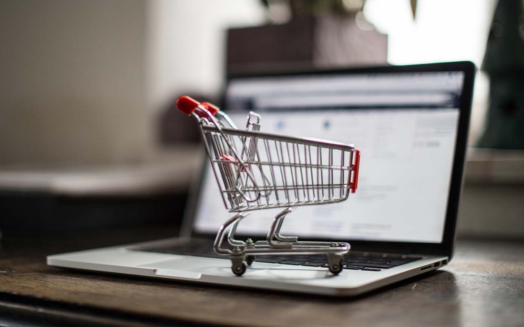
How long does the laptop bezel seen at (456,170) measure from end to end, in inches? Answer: 10.8 inches.
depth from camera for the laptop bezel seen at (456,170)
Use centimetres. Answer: 79.0 centimetres.
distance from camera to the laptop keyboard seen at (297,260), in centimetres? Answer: 71.2 centimetres.
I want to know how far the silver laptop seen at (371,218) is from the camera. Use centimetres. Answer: 81.9 centimetres.
